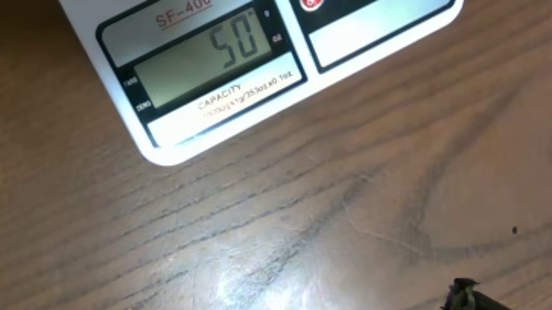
Input: How long is the display seen at [230, 46] in reality in cm? Digits only.
Output: 5.0
Input: please estimate depth for the display seen at [230, 46]
Report lengths in cm. Digits only.
Output: 19.1
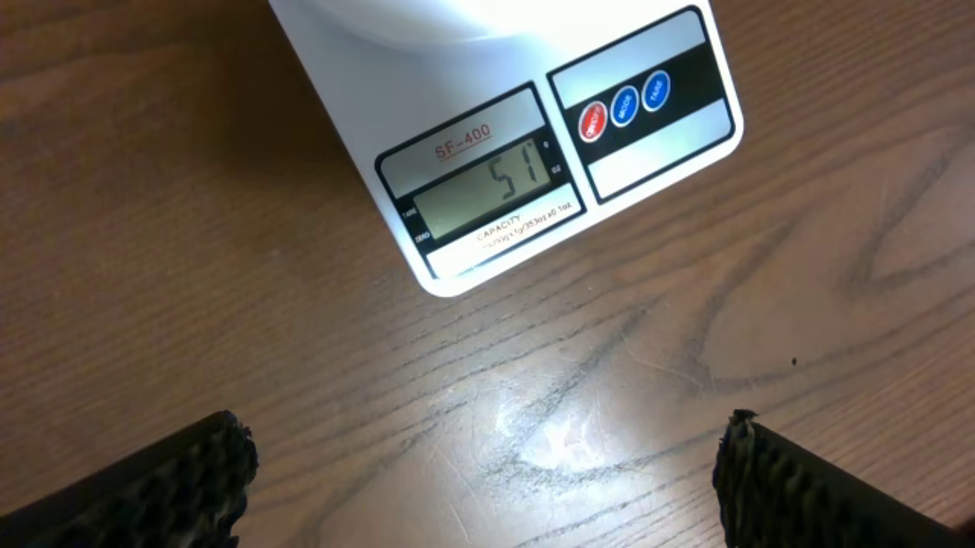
Input: please estimate depth for the display seen at [482, 189]
Report lengths in cm. Digits only.
Output: 19.0
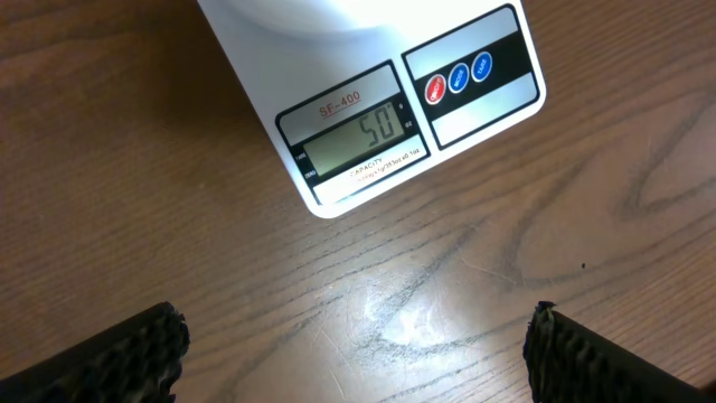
Input: please estimate depth for the display seen at [374, 130]
Report lengths in cm. Digits only.
Output: 19.1
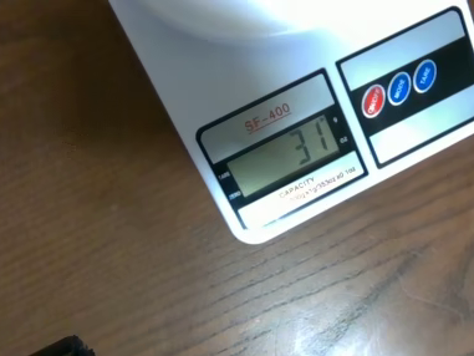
Input: please estimate depth for the display seen at [305, 145]
Report lengths in cm. Digits only.
Output: 19.2
